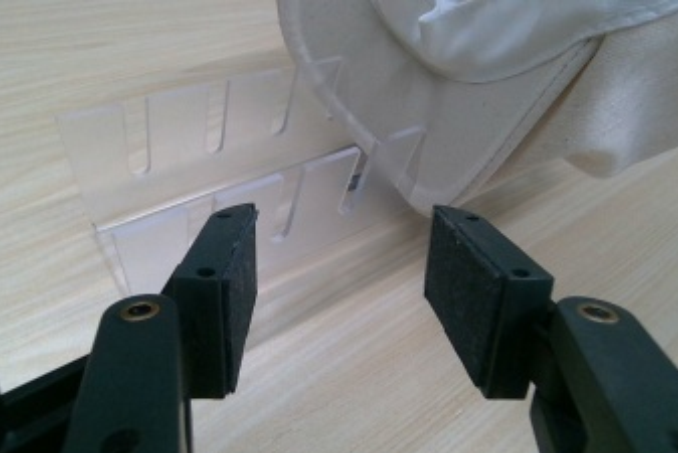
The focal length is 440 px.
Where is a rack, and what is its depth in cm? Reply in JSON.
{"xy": [192, 182], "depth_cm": 23.2}
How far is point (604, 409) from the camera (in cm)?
5.5
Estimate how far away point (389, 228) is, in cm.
25.1
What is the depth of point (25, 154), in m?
0.24
